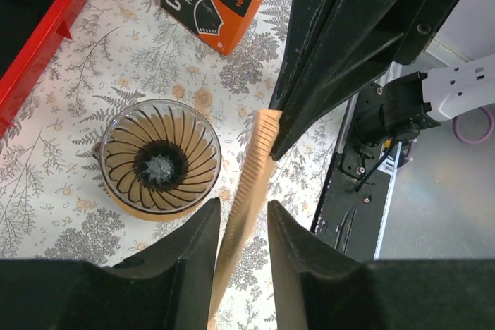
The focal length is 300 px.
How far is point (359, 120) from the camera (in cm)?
54.0
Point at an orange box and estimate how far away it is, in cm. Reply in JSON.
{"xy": [216, 13], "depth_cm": 43.5}
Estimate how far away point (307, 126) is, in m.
0.15
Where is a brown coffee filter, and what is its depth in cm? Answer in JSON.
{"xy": [160, 144], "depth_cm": 33.7}
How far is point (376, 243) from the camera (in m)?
0.52
